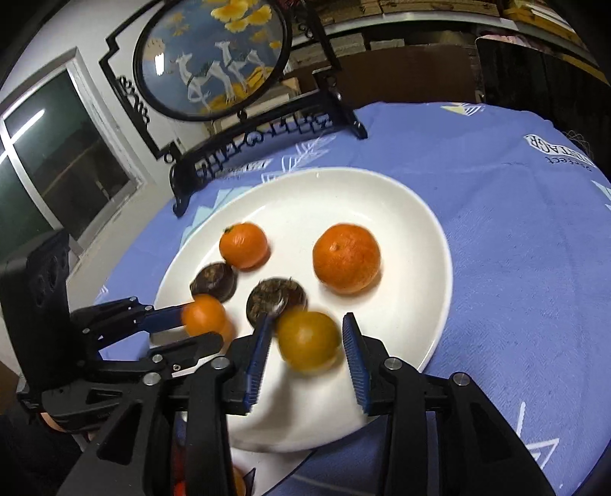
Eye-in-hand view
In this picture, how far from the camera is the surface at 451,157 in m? 0.239 meters
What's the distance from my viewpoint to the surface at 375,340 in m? 0.095 meters
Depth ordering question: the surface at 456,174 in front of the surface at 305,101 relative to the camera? yes
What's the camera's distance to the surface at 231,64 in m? 0.293 meters
